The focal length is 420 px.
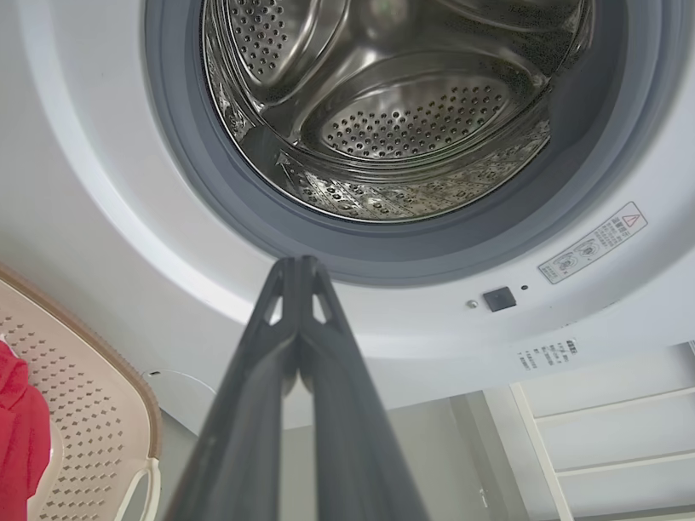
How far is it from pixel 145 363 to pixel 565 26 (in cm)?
69.5

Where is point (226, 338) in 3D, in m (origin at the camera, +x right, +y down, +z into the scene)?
(-0.126, 0.082, 0.430)

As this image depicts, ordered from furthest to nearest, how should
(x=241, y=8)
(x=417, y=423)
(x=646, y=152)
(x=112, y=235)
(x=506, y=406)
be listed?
1. (x=506, y=406)
2. (x=417, y=423)
3. (x=241, y=8)
4. (x=112, y=235)
5. (x=646, y=152)

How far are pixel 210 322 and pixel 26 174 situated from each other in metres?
0.212

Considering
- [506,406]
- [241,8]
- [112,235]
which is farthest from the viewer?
[506,406]

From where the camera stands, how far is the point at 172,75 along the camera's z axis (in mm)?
287

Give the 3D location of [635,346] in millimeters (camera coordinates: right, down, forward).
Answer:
(244, 73, 378)

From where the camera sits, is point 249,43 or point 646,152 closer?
point 646,152

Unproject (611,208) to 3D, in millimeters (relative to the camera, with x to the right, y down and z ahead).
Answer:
(190, -38, 320)

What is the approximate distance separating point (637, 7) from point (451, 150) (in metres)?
0.485

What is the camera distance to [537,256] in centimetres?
35.5

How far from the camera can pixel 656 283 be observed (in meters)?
0.334

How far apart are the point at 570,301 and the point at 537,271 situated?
0.040 m

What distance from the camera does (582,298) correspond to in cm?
36.5

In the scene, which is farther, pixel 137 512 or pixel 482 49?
pixel 482 49

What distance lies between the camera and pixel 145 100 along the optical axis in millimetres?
300

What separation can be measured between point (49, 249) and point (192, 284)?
0.476 ft

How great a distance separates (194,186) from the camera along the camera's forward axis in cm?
34.2

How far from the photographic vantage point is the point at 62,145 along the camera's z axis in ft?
1.007

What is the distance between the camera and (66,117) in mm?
303

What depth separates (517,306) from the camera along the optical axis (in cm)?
38.6

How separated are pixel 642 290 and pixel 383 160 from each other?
0.467 m
